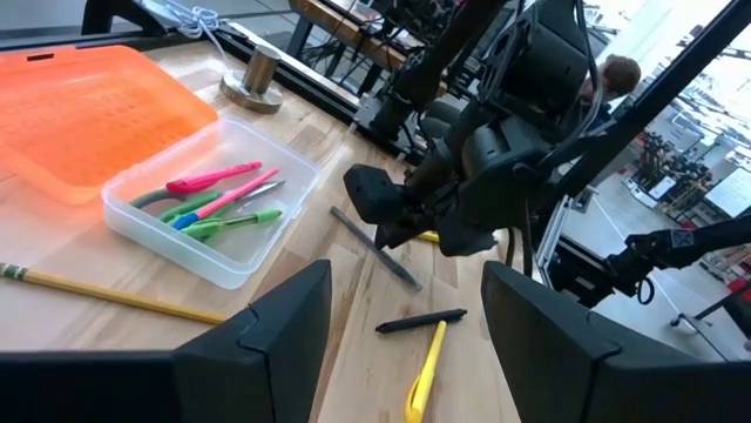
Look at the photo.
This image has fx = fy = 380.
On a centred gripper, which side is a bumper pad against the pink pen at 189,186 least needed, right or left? right
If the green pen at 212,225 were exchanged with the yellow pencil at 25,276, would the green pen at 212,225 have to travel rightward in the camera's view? no
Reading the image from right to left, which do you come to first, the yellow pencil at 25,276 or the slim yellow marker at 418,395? the slim yellow marker
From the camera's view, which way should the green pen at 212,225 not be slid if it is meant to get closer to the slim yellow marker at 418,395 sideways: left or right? left
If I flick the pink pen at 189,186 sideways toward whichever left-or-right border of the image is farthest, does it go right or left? right
